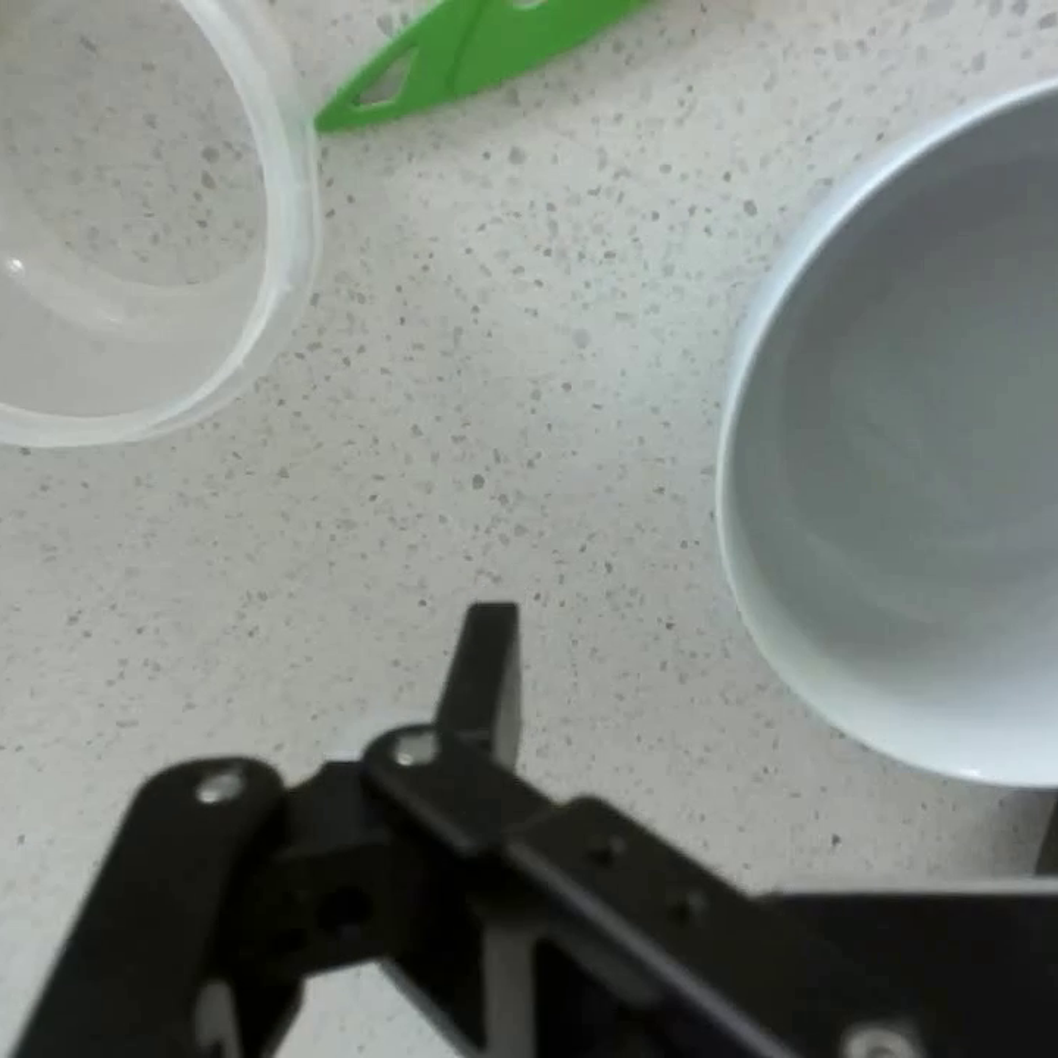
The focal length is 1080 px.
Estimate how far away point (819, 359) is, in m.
0.30
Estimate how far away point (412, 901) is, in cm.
11.6
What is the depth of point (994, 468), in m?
0.32
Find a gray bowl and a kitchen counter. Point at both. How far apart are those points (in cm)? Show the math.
Gray bowl: pixel (1023, 368), depth ≈ 30.6 cm
Kitchen counter: pixel (315, 560), depth ≈ 33.2 cm
Offset across the image ≈ 21.5 cm
Depth offset = 33.2 − 30.6 = 2.6 cm
Straight-line distance = √(offset across the image² + depth offset²) = √(21.5² + 2.6²) = 21.7 cm
